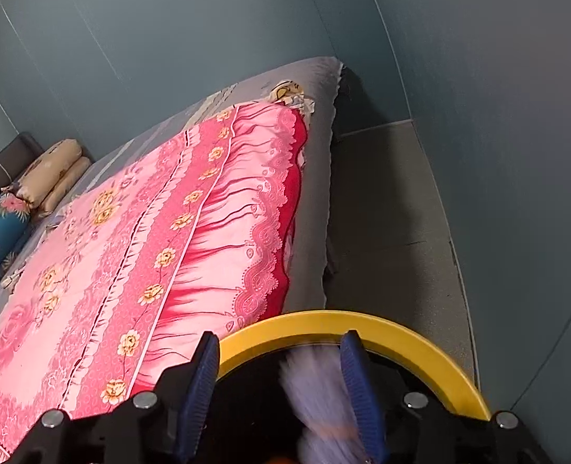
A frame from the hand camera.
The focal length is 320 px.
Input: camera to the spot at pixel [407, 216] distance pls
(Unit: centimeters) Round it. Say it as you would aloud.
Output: one hundred seven centimetres
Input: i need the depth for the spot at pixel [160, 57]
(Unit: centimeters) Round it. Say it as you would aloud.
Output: one hundred fifty-one centimetres
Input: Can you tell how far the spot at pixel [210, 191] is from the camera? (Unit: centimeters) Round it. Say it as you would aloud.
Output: sixty-six centimetres
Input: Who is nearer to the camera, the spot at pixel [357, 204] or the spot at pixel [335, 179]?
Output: the spot at pixel [357, 204]
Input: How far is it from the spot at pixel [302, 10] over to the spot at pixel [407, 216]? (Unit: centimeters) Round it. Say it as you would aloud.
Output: one hundred seven centimetres
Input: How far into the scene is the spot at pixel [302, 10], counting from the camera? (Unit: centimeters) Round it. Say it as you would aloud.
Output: one hundred twenty-six centimetres
